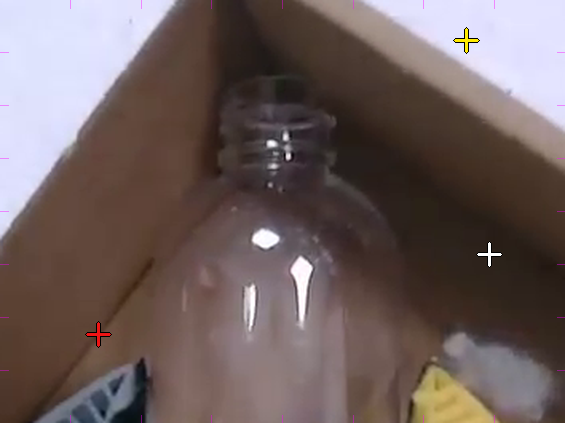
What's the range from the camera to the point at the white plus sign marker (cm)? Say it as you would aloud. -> fifteen centimetres
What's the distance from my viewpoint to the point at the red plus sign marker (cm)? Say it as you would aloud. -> sixteen centimetres
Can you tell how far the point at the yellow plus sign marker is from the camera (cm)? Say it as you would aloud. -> sixteen centimetres
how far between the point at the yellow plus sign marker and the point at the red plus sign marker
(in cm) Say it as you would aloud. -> ten centimetres
